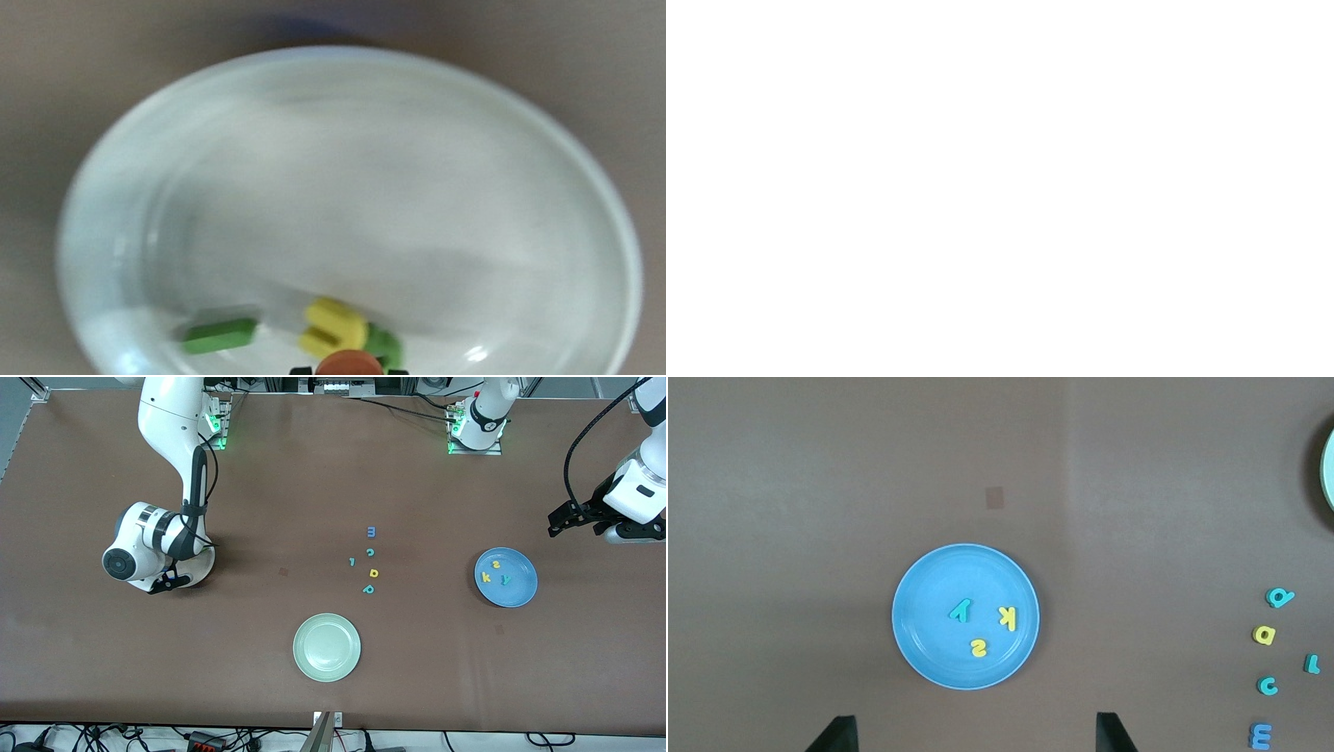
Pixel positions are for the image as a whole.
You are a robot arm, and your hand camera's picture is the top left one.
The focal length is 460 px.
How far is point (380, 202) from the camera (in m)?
0.162
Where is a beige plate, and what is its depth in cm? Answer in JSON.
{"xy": [534, 205], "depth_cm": 15.6}
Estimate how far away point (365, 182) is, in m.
0.158
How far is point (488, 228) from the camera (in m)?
0.165
